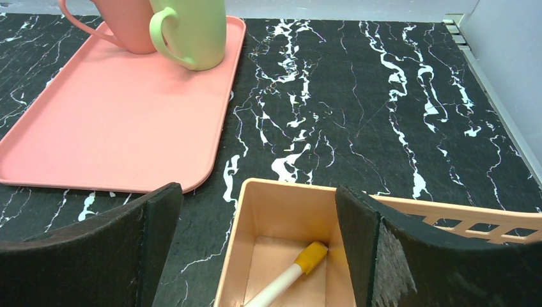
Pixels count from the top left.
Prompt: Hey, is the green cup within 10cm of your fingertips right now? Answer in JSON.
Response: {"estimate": false}

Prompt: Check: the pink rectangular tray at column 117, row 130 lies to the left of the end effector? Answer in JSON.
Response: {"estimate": true}

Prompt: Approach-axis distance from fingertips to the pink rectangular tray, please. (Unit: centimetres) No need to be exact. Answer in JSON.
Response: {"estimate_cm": 13}

